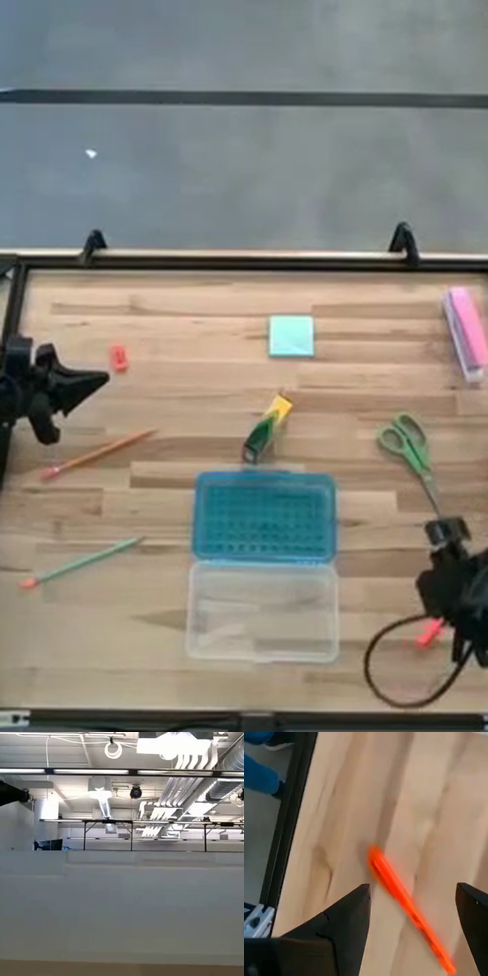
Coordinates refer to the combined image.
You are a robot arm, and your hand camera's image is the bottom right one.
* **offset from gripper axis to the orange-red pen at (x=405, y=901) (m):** 0.002 to the left, then 0.056 down
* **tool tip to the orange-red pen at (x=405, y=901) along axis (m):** 0.080
